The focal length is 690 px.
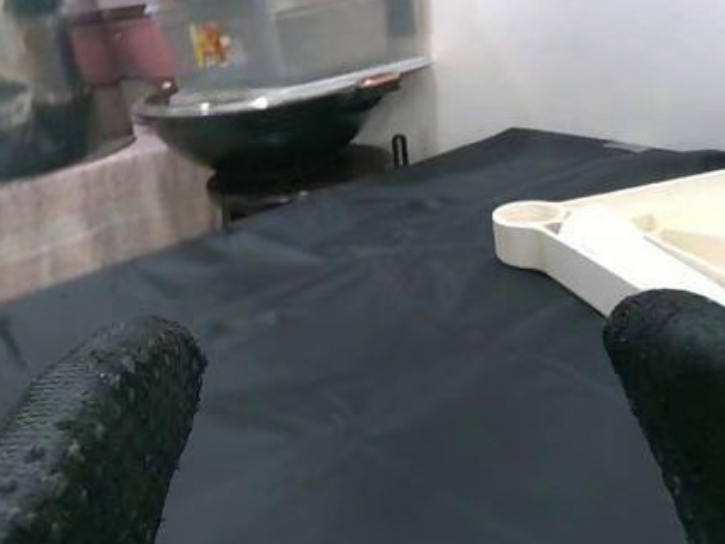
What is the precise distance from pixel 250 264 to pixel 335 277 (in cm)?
9.2

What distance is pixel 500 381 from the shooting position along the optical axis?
39.9 centimetres

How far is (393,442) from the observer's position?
1.176ft

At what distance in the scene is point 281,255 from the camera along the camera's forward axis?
1.996 feet

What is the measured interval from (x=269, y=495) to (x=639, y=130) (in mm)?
657

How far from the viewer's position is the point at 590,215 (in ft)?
1.709

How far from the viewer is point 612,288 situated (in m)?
0.438

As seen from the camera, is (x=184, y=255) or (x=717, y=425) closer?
(x=717, y=425)

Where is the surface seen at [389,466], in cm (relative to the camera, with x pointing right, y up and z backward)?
(1.3, -9.7, -34.2)

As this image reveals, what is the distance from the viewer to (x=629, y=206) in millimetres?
550

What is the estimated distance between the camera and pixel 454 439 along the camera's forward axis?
1.170 feet

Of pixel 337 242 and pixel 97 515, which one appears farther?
pixel 337 242

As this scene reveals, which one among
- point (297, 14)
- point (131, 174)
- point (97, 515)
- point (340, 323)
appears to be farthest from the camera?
point (131, 174)

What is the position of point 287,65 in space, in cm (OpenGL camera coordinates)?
(-9.3, 25.6, -85.6)

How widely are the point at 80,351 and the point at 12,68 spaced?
3.546ft

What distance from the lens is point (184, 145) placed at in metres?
0.917

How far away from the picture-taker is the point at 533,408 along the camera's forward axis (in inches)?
14.67

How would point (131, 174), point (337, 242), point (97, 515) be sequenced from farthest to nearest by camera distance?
point (131, 174), point (337, 242), point (97, 515)

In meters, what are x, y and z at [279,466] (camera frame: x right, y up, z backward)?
(-0.043, -0.099, -0.351)

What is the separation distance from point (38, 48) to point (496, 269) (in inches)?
33.16

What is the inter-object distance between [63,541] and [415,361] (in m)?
0.371
